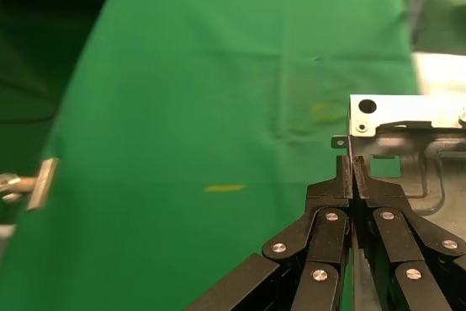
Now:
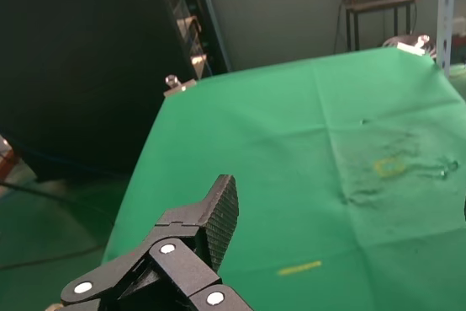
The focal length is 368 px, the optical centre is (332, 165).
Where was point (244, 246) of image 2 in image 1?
[181, 157]
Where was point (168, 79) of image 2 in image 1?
out of view
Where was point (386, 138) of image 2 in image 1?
[331, 82]
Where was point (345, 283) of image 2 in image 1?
[257, 209]
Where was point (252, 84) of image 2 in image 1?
out of view
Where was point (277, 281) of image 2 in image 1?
[203, 195]
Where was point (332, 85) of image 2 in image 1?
[299, 6]
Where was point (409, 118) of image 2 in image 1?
[358, 66]
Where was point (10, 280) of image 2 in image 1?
out of view
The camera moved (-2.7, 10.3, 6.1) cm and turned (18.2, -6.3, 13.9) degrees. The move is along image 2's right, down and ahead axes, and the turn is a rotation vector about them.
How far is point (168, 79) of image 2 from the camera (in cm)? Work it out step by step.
Match in image 1: out of view, so can't triangulate
Depth: about 83.5 cm
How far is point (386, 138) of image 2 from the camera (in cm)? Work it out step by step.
Match in image 1: (331, 82)
Lens distortion: small
Without the rotation = (331, 82) rotated by (-18.2, 6.3, -13.9) degrees = (366, 197)
Parallax in y = 197 - 138 = 59 px
Pixels from centre = 197 - 165 = 32 px
Depth = (focal length * move down - pixels from centre * move ahead) / parallax = (368 * 10.3 - 32 * 6.1) / 59 = (3790.4 - 195.2) / 59 = 3595.2 / 59 = 60.9 cm
